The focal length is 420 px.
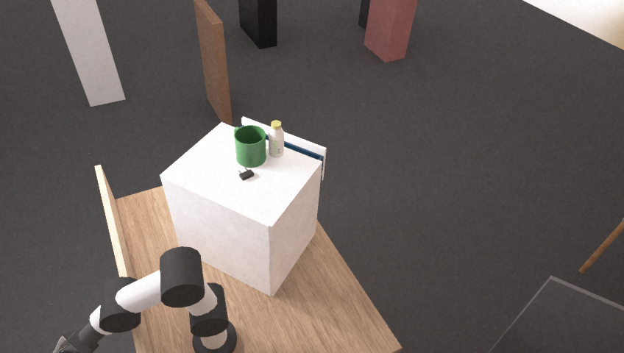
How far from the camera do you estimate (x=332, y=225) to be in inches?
99.23

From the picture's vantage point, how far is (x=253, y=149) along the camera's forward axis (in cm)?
121.2

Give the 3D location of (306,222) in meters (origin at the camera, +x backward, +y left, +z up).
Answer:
(-1.387, 0.018, -0.151)

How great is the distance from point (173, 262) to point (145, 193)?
30.93 inches

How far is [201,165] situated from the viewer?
1255 millimetres

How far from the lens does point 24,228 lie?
7.818ft

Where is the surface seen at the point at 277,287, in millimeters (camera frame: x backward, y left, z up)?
(-1364, 111, -361)

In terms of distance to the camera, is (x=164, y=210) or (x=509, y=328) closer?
(x=509, y=328)

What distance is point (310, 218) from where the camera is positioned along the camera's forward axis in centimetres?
141.9

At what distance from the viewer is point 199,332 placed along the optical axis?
1067 millimetres

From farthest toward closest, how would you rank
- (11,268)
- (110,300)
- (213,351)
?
(11,268) > (213,351) > (110,300)

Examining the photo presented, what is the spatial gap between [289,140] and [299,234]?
315mm

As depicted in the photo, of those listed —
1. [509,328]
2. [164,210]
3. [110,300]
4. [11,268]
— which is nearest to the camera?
[110,300]

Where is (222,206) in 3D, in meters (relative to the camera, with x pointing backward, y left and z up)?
(-1.151, 0.245, -0.082)

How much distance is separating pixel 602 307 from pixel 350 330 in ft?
2.233

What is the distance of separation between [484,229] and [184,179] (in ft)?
6.506

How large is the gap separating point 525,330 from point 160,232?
4.108 ft

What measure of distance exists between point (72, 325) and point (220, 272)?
3.578 feet

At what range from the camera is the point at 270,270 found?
1.253m

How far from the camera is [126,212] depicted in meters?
1.569

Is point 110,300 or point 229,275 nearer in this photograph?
point 110,300

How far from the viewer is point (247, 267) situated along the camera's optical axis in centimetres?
130.4
